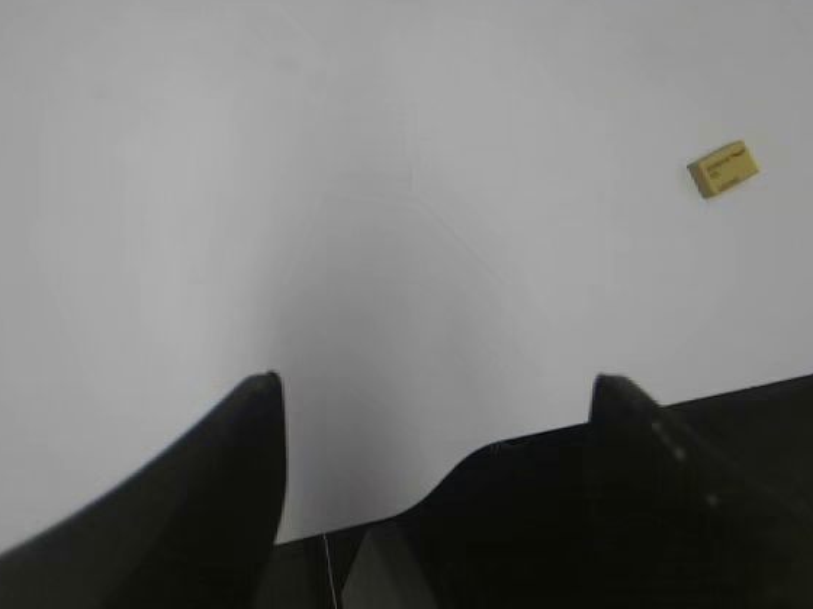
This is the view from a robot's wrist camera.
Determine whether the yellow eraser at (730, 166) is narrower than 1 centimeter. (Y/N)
N

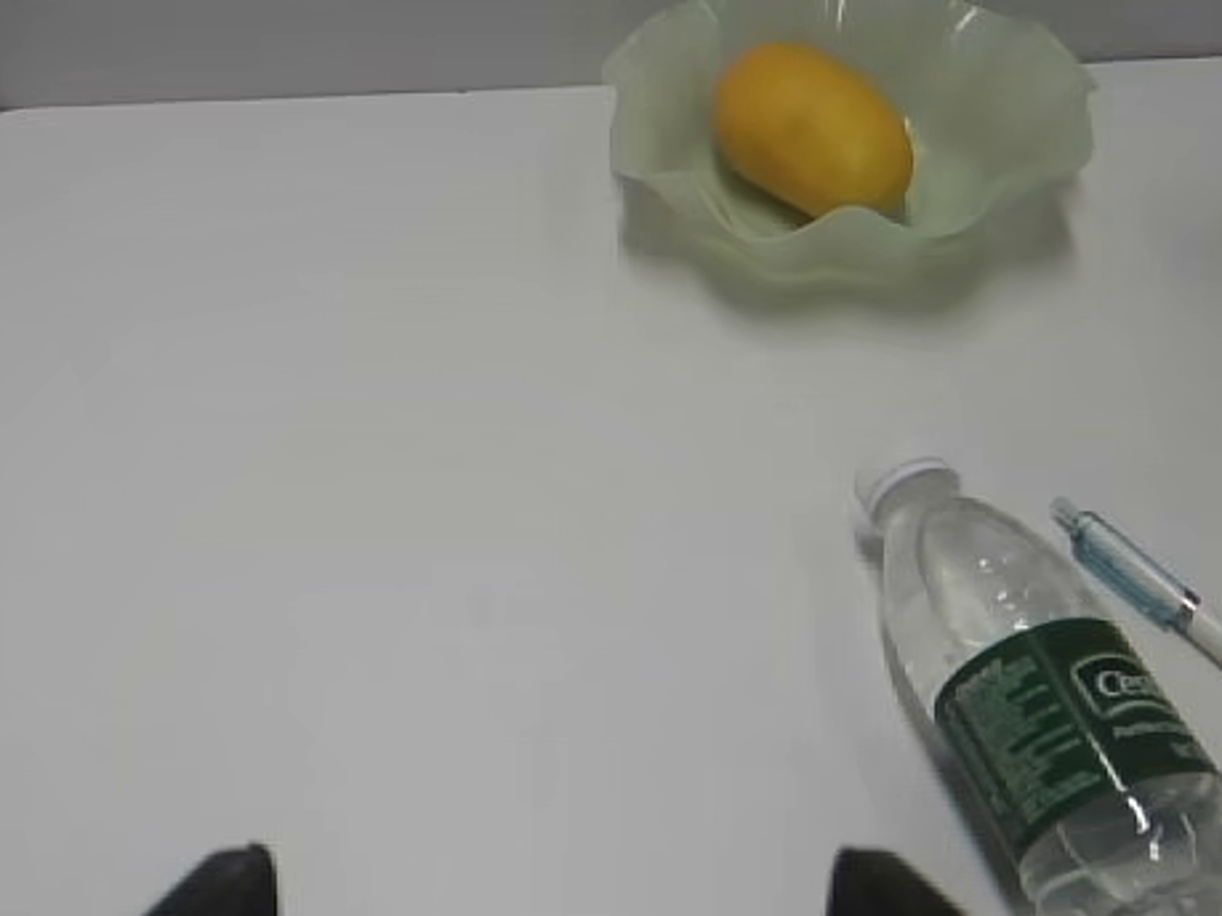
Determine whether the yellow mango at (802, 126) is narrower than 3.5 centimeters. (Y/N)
N

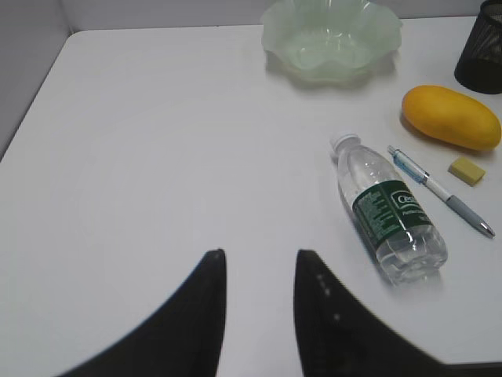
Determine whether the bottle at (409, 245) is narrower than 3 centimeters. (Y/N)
N

